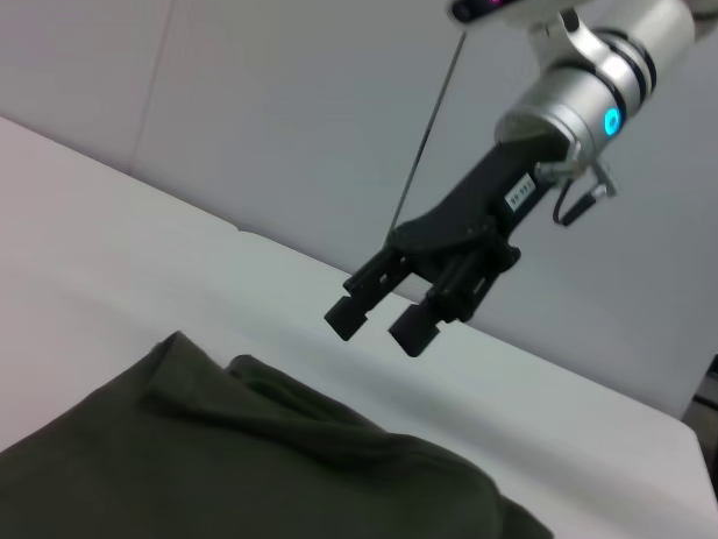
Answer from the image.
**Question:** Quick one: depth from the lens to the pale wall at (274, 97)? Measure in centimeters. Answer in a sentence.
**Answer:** In camera coordinates, the pale wall at (274, 97) has a depth of 88.2 centimeters.

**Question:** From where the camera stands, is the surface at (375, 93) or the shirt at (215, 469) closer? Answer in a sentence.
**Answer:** Measured from the camera, the closer of the surface at (375, 93) and the shirt at (215, 469) is the shirt at (215, 469).

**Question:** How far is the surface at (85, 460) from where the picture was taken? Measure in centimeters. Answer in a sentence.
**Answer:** The estimated depth of the surface at (85, 460) from the camera is 37.2 centimeters.

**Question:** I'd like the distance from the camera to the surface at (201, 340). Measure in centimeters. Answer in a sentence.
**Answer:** Seen from the camera, the surface at (201, 340) lies at a depth of 55.6 centimeters.

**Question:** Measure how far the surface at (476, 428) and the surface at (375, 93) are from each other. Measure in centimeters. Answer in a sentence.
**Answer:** The straight-line distance between the surface at (476, 428) and the surface at (375, 93) is 43.6 centimeters.

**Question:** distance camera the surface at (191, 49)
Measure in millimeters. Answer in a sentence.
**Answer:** Along the camera's viewing axis, the surface at (191, 49) is 906 millimeters out.

